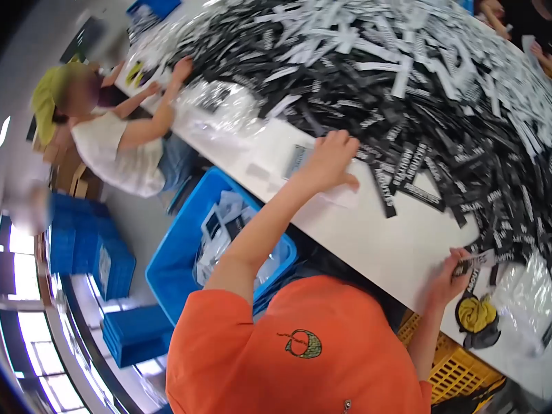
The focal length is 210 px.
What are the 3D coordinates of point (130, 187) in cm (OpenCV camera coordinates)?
(-63.6, -8.3, 76.6)

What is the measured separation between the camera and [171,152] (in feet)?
2.688

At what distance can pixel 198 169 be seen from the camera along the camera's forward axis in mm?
962

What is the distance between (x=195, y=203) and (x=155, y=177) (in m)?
0.224

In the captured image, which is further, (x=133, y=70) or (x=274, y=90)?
(x=133, y=70)

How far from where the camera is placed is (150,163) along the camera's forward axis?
29.70 inches

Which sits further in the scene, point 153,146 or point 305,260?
point 153,146

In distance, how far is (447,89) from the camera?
28.7 centimetres

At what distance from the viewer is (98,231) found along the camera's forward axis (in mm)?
1762

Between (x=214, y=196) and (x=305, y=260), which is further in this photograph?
(x=214, y=196)

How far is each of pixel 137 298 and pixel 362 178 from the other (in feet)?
7.617

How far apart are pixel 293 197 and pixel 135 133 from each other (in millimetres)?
629

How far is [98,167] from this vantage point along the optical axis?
58.7 centimetres

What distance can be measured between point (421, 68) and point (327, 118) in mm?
271

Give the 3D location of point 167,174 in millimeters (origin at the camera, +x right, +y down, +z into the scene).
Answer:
(-474, -141, 830)

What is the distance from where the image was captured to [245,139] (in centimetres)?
50.0

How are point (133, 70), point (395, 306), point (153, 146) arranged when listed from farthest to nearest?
point (133, 70), point (153, 146), point (395, 306)

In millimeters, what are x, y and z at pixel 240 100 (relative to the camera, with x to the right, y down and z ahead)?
(-90, -259, 470)

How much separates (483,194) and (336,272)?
418 millimetres

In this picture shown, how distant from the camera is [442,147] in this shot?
13.15 inches

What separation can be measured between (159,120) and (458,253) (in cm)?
91.0

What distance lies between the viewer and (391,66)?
344 mm

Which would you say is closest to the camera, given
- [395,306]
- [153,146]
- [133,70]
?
[395,306]
